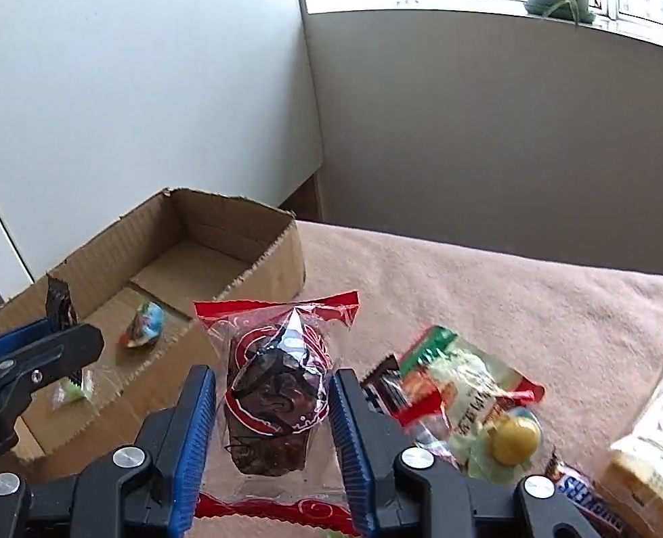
The spot at pixel (225, 91) is how far from the camera?
approx. 54.7 cm

Work out how far the spot at pixel (166, 520) is from the camera's viewpoint.
approx. 6.1 cm

For my depth test, please say which of the spot at pixel (227, 340) and the spot at pixel (175, 63) is the farther object.
the spot at pixel (175, 63)

Say the depth of the spot at pixel (535, 378).
approx. 25.3 cm

distance camera the spot at pixel (179, 16)
approx. 43.3 cm

Would you say the spot at pixel (301, 63) sits under 30 cm away from the camera?
nope

Checking: how far is the spot at pixel (175, 63) from the spot at pixel (166, 520)?
approx. 52.0 cm

